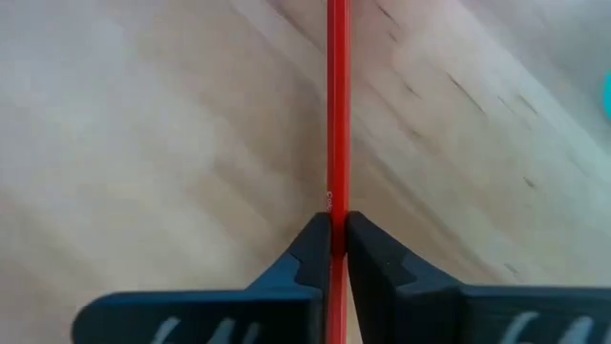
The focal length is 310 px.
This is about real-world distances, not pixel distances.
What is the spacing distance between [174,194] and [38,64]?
7.1 cm

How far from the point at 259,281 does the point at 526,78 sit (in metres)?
0.12

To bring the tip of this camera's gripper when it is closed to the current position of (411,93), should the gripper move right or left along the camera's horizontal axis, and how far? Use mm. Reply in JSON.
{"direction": "right", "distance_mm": 26}

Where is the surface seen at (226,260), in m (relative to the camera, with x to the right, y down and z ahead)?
(-0.033, 0.035, 0.121)

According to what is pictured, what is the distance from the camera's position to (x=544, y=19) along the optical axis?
0.358ft

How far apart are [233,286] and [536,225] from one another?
0.389ft

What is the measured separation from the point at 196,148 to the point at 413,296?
0.09 metres

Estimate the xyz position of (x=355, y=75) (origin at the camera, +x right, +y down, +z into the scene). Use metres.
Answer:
(0.016, -0.036, 0.113)

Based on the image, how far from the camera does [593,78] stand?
4.35 inches

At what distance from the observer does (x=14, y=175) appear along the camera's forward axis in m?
0.12

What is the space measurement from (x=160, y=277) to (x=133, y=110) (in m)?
0.07

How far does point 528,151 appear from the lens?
0.11 meters

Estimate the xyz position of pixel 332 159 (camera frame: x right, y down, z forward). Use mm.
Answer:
(7, -5, 109)

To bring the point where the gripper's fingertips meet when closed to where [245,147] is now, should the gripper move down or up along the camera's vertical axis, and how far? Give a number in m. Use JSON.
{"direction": "up", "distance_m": 0.028}

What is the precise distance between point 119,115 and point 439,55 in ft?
0.40

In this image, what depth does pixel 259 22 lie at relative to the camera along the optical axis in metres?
0.11

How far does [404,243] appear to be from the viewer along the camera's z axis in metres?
0.12

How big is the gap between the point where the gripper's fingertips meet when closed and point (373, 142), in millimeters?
33

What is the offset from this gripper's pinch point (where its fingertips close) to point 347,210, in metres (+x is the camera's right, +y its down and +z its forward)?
(0.002, -0.005, 0.002)

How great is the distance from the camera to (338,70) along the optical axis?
0.11 metres

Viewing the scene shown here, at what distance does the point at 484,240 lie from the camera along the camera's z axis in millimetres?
117

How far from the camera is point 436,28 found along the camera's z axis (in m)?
0.11
